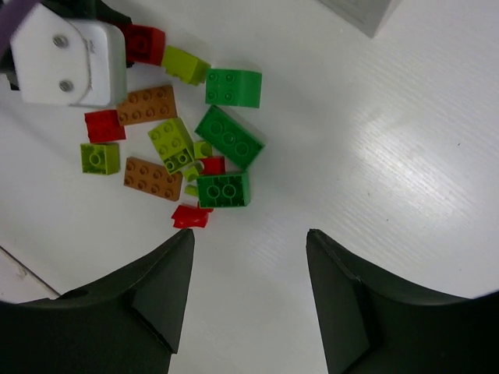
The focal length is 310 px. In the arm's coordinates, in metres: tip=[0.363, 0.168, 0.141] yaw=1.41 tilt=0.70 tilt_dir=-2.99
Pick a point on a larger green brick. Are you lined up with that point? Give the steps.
Larger green brick: at (219, 128)
Where the gripper would land if it went straight down: (291, 181)
Gap right in the image ≈ -0.068 m
Gap up in the image ≈ 0.051 m
Image right, in the arm's axes = (cos(yaw), sin(yaw)) = (cos(1.41), sin(1.41)) = (0.160, 0.987)
Image up, in the arm's axes = (-sin(yaw), cos(yaw)) = (-0.987, 0.160)
Move = gap right × image right + gap up × image up = -0.068 × (0.160, 0.987) + 0.051 × (-0.987, 0.160) = (-0.061, -0.059) m
Target = tip + move = (0.363, 0.168) + (-0.061, -0.059) = (0.302, 0.109) m
Distance to move = √((-0.061)² + (-0.059)²) = 0.085 m
Lined up (within 0.02 m)? 0.085 ≥ 0.02, so no
